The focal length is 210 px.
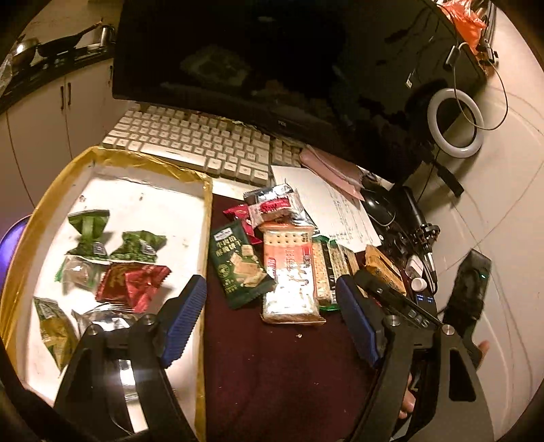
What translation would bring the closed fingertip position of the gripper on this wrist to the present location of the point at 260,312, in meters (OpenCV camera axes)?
(-0.009, 0.054, 0.069)

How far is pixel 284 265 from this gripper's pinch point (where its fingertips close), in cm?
8.6

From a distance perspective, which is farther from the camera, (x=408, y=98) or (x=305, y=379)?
(x=408, y=98)

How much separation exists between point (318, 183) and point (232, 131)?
0.179 metres

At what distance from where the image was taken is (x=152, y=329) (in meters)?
0.064

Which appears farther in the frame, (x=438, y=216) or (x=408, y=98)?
(x=438, y=216)

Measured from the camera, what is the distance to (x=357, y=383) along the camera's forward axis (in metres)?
0.173

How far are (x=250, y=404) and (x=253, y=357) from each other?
4.8cm

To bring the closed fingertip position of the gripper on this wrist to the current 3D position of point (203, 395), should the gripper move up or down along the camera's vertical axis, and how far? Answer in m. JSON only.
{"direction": "down", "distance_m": 0.086}

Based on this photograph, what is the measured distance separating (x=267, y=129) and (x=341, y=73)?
0.588 feet

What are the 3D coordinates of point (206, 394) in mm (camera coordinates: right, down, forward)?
(-53, 143, 126)

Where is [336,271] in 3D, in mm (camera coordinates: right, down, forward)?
(83, 58, 247)

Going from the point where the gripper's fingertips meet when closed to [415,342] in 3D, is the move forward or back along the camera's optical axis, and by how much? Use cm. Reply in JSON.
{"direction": "back", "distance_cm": 7.6}

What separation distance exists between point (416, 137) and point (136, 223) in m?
0.510

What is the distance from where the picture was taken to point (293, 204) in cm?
25.1

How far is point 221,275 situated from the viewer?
205 mm

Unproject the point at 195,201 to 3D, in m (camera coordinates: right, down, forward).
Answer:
(-0.095, -0.030, 0.255)

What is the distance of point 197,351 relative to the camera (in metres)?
0.124

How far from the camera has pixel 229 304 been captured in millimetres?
193

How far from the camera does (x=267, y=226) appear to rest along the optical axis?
248 mm

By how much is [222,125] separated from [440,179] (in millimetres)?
490

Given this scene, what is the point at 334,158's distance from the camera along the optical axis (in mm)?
412

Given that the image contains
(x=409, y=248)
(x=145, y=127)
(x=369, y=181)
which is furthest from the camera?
(x=369, y=181)

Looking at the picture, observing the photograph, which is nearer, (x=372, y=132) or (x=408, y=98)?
(x=408, y=98)

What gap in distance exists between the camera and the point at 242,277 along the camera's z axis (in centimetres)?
20.1

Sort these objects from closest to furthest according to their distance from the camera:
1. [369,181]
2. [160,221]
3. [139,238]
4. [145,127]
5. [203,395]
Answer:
[203,395], [139,238], [160,221], [145,127], [369,181]

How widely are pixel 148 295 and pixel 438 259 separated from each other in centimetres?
50.1
